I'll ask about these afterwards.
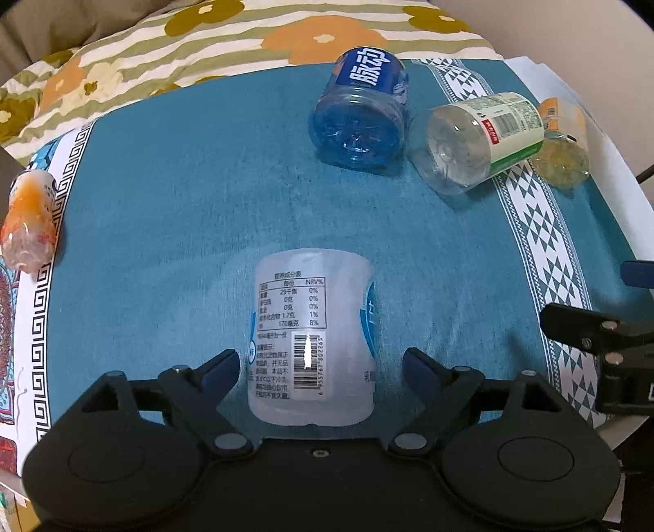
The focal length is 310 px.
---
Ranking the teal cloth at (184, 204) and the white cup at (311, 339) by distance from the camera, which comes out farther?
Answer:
The teal cloth.
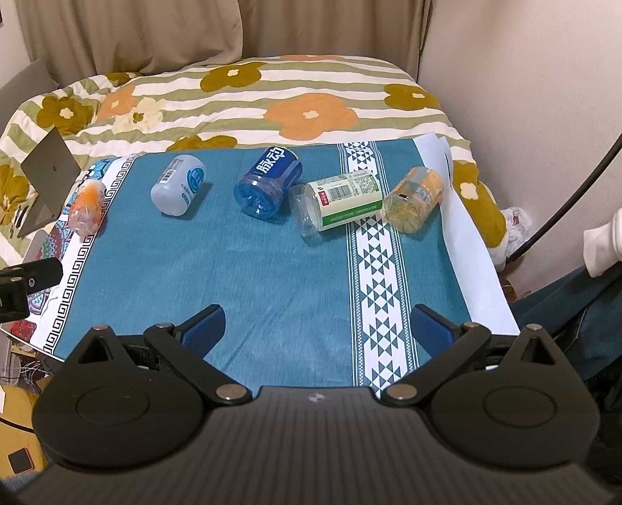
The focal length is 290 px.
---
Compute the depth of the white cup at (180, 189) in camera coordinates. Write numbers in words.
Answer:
Fourteen inches.
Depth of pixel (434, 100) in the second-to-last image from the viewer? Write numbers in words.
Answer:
Ten inches.
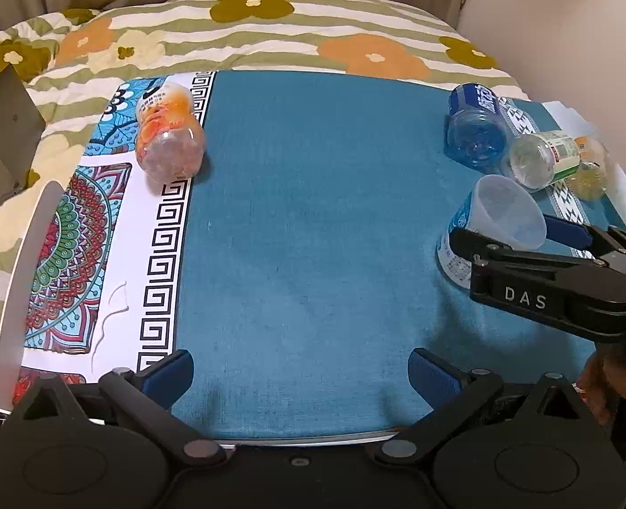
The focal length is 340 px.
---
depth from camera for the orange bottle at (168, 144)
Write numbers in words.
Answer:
Nine inches.
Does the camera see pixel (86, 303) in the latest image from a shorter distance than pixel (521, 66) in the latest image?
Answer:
Yes.
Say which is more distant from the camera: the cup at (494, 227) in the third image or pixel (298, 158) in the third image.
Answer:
Pixel (298, 158) in the third image.
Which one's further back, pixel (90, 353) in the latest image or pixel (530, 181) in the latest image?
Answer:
Pixel (530, 181) in the latest image.
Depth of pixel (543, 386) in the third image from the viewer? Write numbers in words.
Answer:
Three inches.
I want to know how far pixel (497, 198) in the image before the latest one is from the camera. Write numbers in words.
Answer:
Thirty-three inches.
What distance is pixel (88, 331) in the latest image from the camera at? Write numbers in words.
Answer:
Eight inches.
